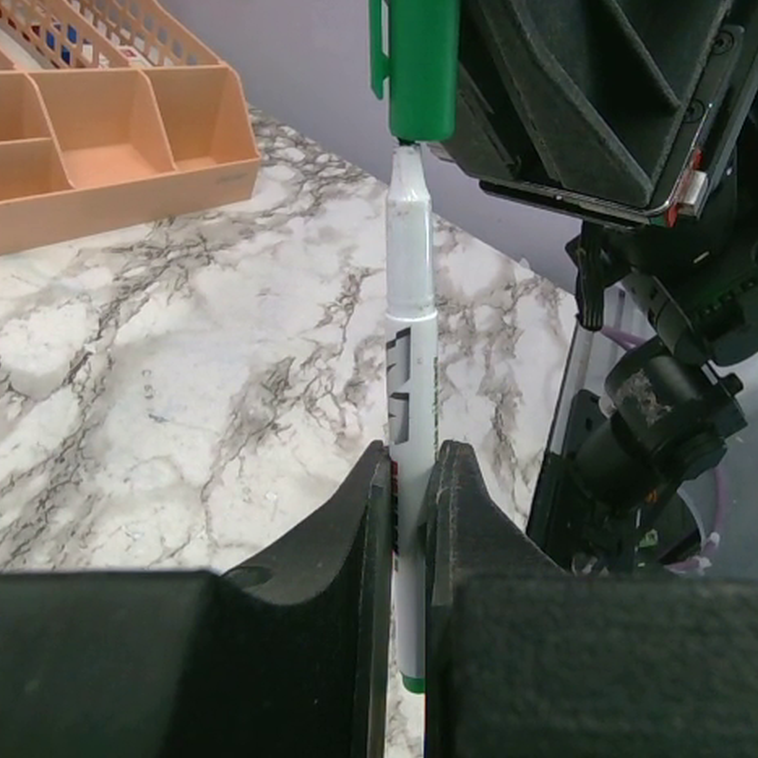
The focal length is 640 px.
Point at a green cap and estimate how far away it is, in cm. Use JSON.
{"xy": [419, 65], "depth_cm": 9.7}
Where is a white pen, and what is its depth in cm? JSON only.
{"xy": [408, 206], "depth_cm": 10.6}
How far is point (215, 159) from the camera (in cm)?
56.9
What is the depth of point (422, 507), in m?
0.103
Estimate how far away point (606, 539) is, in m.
0.467
